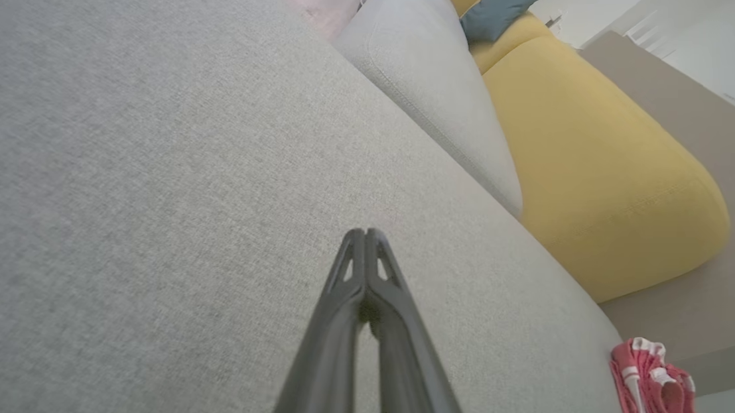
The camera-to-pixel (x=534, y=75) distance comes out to 48.2 inches.
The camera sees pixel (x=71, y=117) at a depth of 5.8 inches.
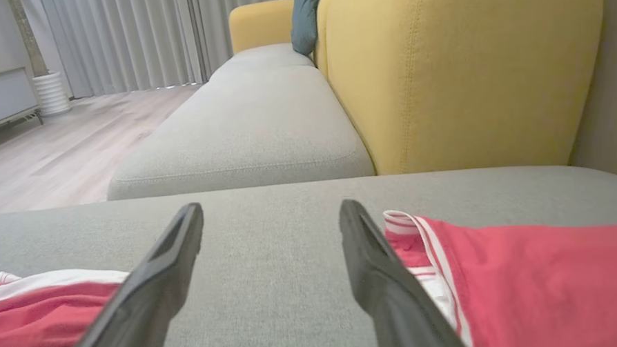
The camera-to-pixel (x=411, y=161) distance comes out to 24.2 inches.
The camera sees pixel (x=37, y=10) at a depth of 126.7 inches.
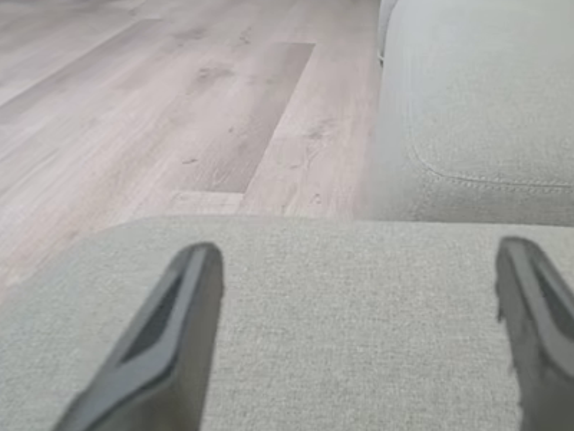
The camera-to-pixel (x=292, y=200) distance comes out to 53.2 inches.
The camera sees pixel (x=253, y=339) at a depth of 14.4 inches.
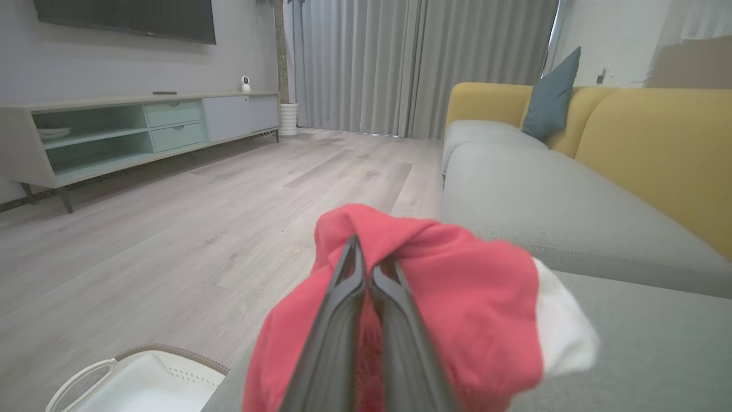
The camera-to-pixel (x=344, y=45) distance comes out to 136.5 inches.
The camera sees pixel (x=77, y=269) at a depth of 37.1 inches.
